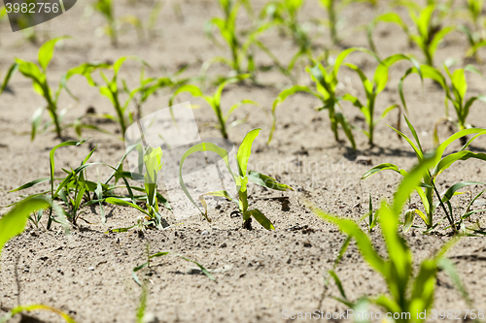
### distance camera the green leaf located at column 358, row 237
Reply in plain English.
About 19.8 inches from the camera.

